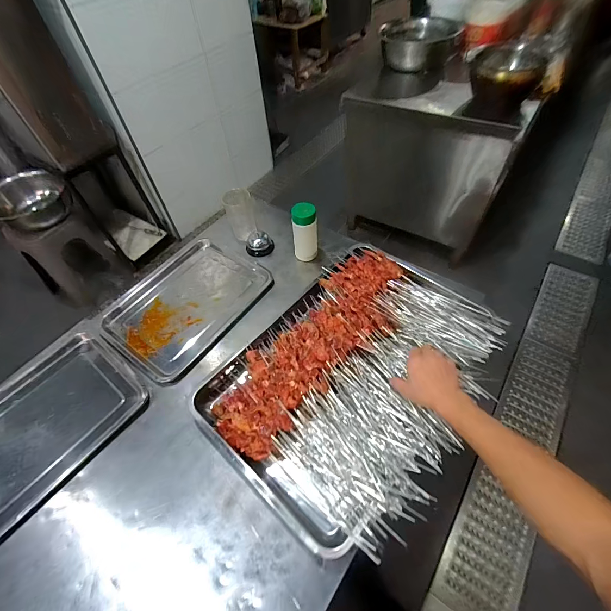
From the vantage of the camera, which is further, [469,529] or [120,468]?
[469,529]

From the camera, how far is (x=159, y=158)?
5.812 ft

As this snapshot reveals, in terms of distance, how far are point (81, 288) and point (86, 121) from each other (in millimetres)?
898

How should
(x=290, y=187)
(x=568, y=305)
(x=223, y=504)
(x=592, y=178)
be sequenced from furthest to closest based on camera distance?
(x=290, y=187) > (x=592, y=178) > (x=568, y=305) > (x=223, y=504)

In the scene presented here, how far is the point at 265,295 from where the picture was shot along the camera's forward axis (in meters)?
0.834

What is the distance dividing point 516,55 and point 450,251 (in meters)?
0.868

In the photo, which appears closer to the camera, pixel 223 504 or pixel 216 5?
pixel 223 504

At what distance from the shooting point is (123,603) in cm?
49.1

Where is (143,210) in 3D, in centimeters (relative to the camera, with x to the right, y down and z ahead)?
(-102.2, -60.1, 204.3)

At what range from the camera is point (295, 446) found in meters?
0.578

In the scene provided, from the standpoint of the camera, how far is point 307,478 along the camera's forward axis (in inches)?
22.17

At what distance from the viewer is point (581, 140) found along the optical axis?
6.138 ft

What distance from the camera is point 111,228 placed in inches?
78.05

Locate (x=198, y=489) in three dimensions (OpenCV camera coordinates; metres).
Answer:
(-0.193, 0.330, 0.582)

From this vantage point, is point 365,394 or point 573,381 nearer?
point 365,394

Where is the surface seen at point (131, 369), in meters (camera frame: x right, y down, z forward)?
(-0.387, 0.142, 0.722)

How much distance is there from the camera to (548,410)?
1355 millimetres

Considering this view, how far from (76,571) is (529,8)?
2423 millimetres

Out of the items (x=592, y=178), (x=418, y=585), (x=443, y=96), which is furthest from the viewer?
(x=592, y=178)

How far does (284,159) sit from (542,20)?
5.077 feet

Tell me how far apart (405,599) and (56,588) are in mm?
996

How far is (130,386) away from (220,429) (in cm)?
23.3

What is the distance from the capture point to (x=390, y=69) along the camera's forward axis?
1.505m
